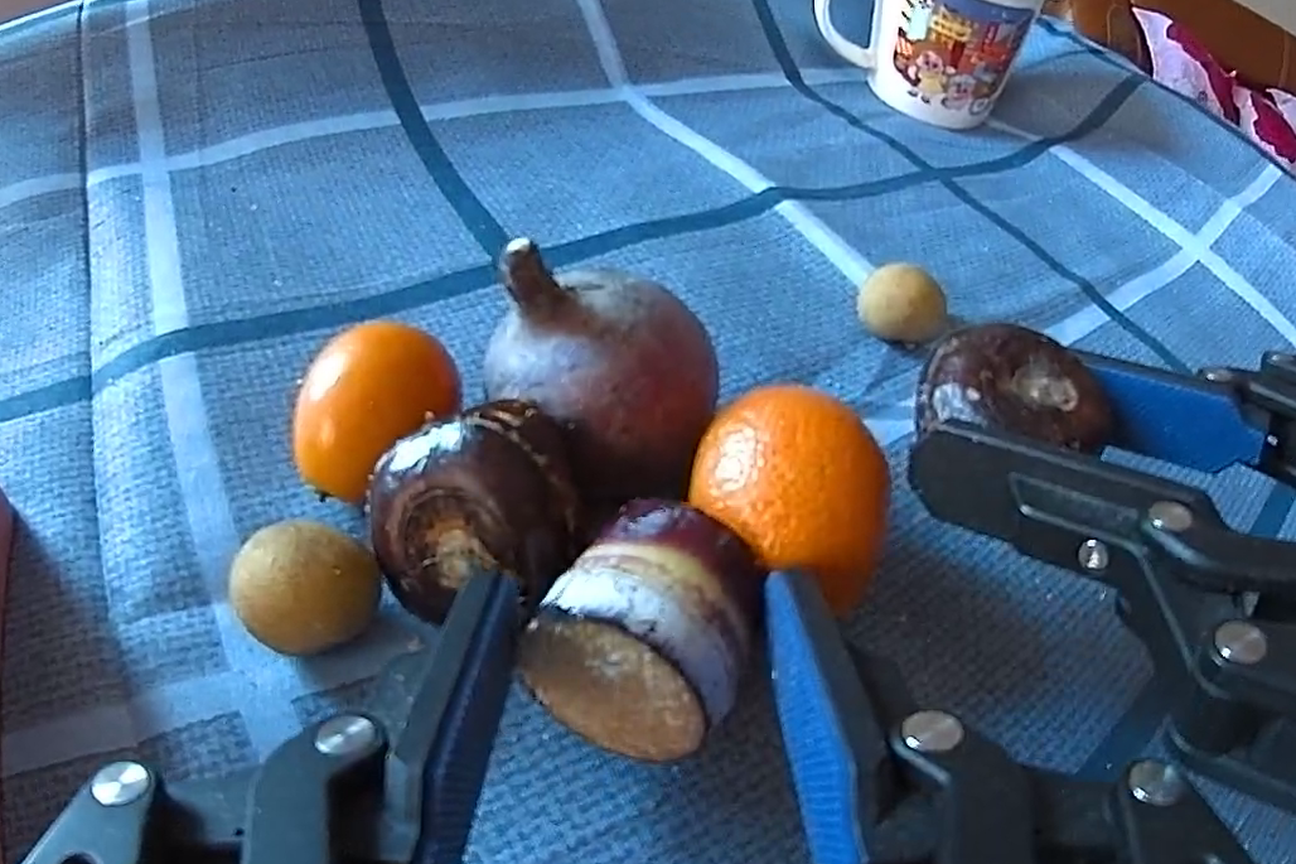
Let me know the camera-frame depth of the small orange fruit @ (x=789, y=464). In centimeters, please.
13.1 cm

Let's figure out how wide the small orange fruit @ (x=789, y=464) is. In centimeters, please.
3.8 cm

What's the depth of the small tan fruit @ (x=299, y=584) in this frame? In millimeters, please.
125 mm

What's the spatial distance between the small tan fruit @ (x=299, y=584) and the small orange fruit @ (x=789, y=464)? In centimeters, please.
8.9 cm

